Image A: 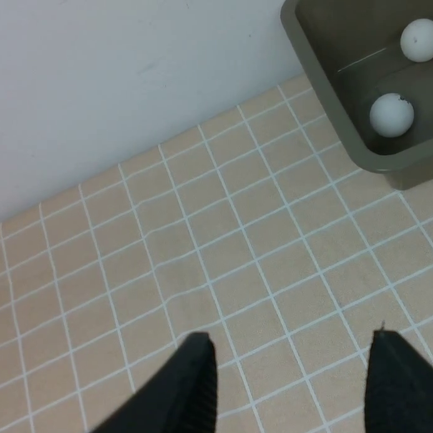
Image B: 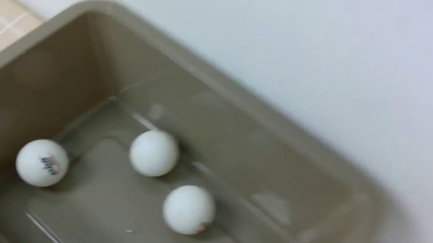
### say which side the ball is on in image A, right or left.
Right.

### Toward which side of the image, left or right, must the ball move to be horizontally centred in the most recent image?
Right.

